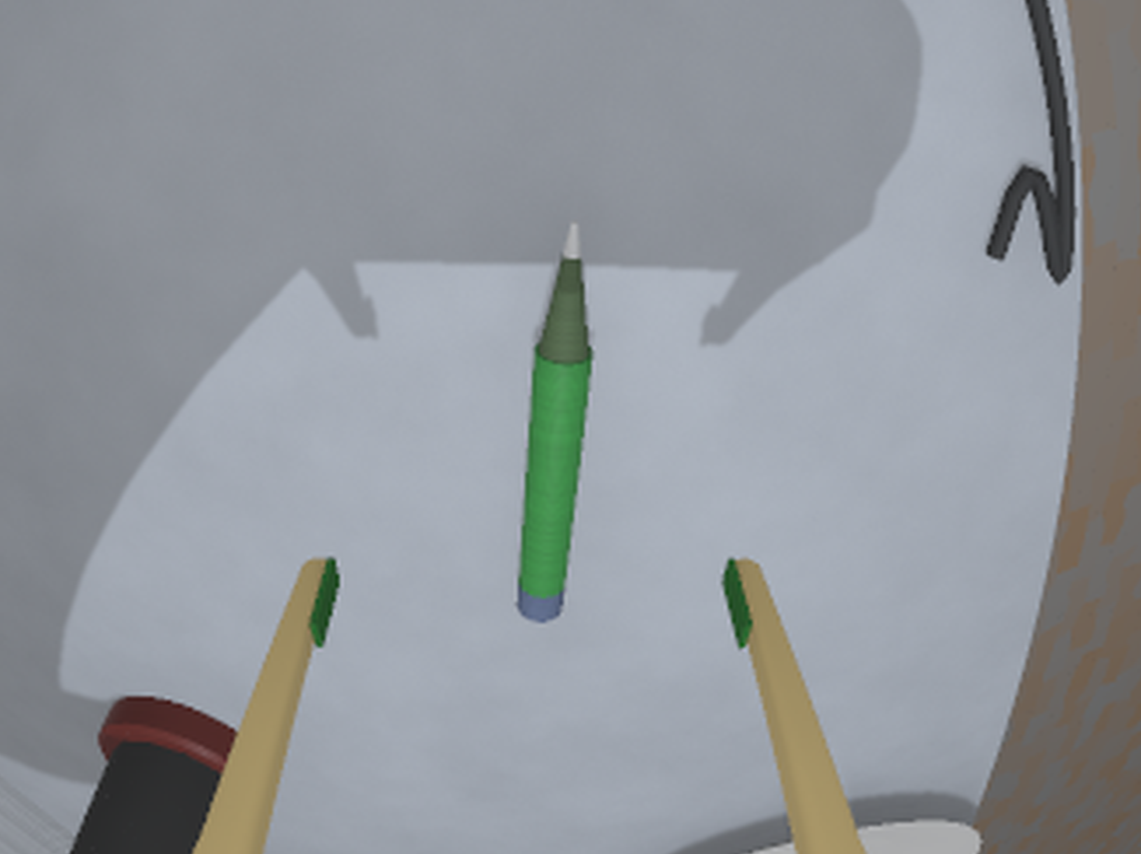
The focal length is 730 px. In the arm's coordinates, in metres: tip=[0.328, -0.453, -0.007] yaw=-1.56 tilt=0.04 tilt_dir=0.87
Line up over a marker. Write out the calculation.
Marker: pixel (554, 442)
Where the gripper would land: (538, 412)
Error right in the picture ≈ 0.004 m
Error up in the picture ≈ -0.007 m
Picture right, in the arm's axes = (cos(yaw), sin(yaw)) = (cos(-1.56), sin(-1.56)) = (0.011, -1.000)
Picture up, in the arm's axes = (-sin(yaw), cos(yaw)) = (1.000, 0.011)
Move = error right × picture right + error up × picture up = 0.004 × (0.011, -1.000) + (-0.007) × (1.000, 0.011) = (-0.007, -0.004) m
New position = tip + move = (0.328, -0.453) + (-0.007, -0.004) = (0.321, -0.457) m
Length of the move = √((-0.007)² + (-0.004)²) = 0.008 m
Lined up to begin with (within 0.02 m)? 0.008 < 0.02, so yes
